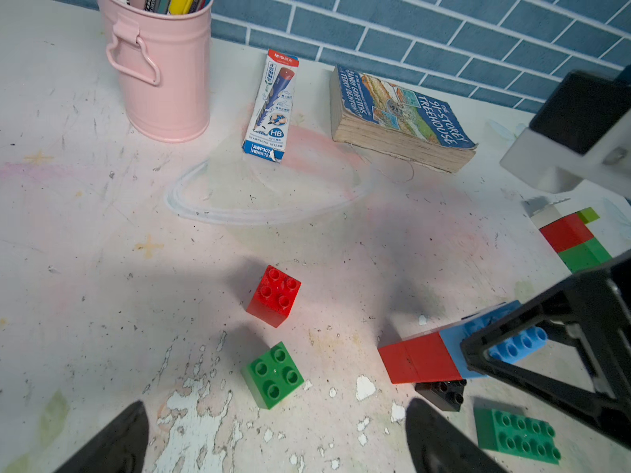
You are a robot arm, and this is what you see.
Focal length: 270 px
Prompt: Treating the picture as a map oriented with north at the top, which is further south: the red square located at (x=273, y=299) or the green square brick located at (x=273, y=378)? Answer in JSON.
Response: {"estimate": "the green square brick"}

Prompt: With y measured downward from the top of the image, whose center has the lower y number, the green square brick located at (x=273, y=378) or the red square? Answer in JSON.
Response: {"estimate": "the red square"}

